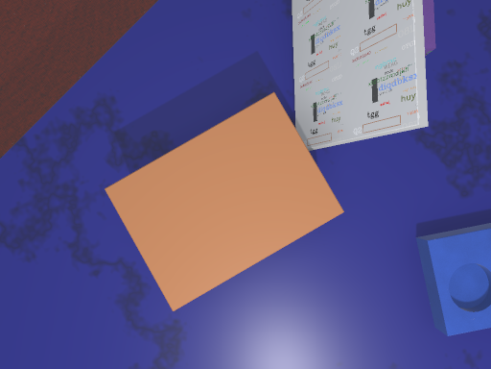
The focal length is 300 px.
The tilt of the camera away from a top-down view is 2°.
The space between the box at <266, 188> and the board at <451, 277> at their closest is 97 mm.
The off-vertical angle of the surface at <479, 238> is 90°.
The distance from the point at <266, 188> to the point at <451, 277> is 208 mm.
